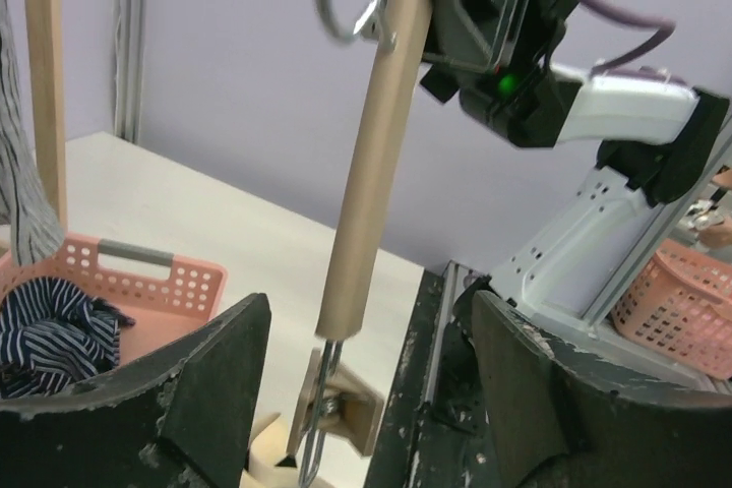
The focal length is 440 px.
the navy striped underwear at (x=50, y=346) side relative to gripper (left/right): left
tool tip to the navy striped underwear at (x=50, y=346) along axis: 0.086 m
